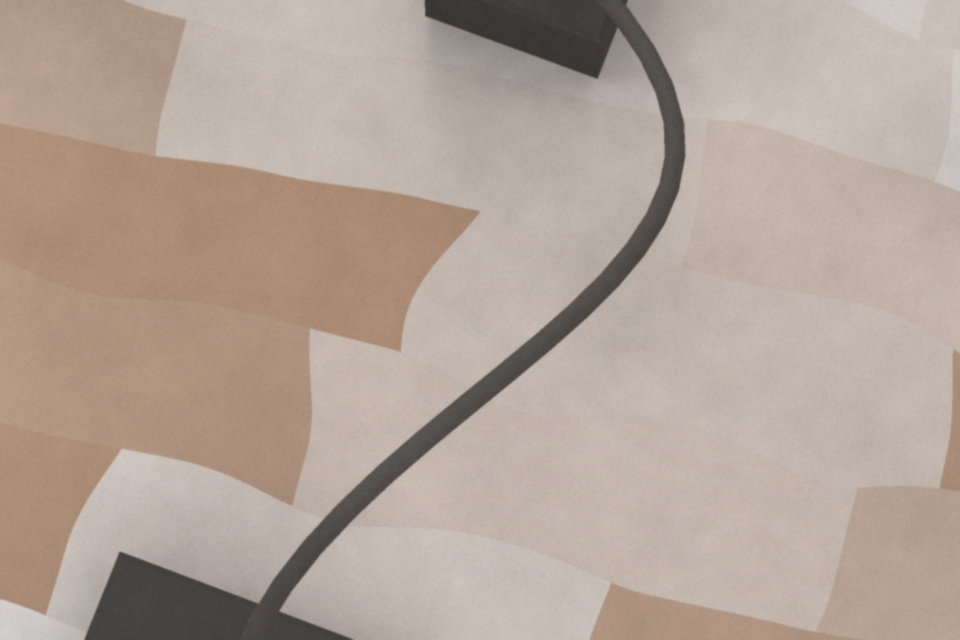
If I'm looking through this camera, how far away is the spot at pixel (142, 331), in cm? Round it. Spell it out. One hundred nineteen centimetres.
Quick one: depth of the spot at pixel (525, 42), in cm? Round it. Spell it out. One hundred twenty centimetres.
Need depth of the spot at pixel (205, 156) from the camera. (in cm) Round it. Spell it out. One hundred twenty-one centimetres.
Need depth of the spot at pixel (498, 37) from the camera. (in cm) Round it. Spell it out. One hundred twenty-one centimetres.
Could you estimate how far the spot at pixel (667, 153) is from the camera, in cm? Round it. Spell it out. One hundred five centimetres.
